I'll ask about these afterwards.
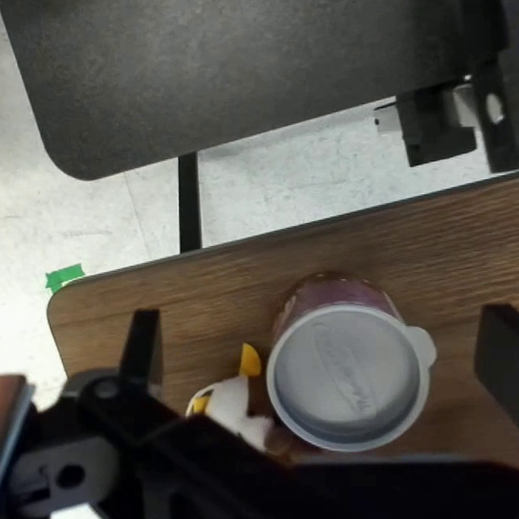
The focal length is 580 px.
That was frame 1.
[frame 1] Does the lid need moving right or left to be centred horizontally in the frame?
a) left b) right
a) left
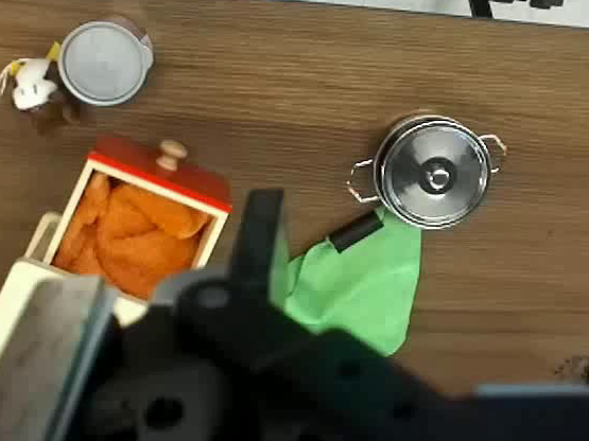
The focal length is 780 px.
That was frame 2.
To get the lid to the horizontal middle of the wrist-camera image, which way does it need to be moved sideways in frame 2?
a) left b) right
b) right
